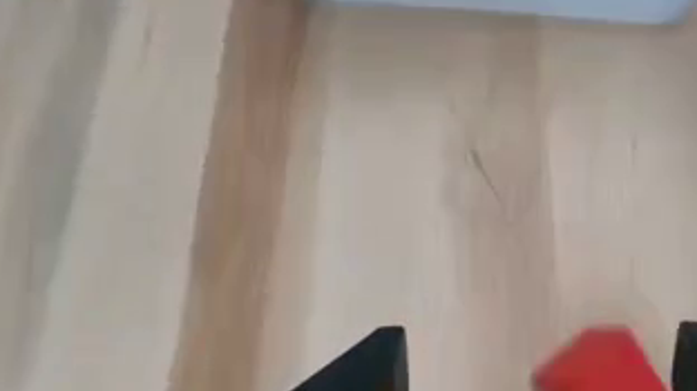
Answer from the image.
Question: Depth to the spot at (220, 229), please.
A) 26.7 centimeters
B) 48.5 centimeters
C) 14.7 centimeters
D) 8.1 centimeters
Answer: A

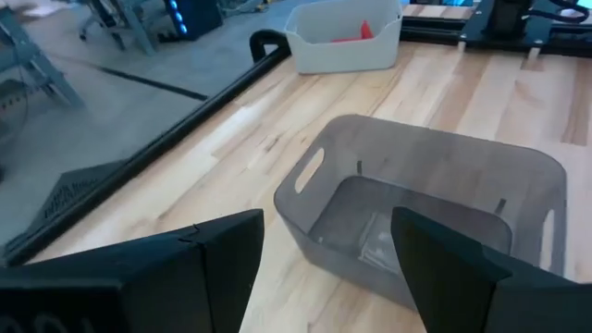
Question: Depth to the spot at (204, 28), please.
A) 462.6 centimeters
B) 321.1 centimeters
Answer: B

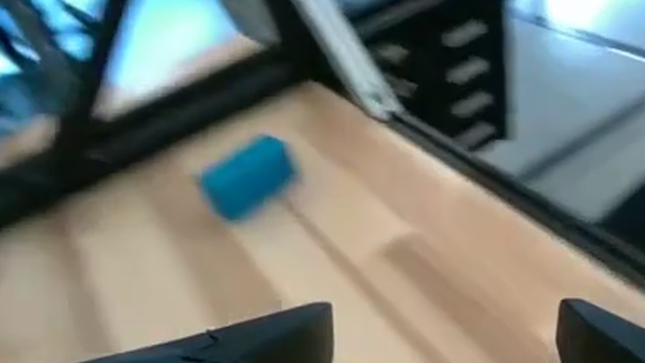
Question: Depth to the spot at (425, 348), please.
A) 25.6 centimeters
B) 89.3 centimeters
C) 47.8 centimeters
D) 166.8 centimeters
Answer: A

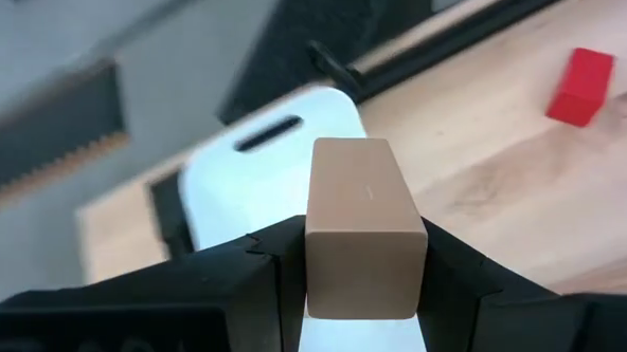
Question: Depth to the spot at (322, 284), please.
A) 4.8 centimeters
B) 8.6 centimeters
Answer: B

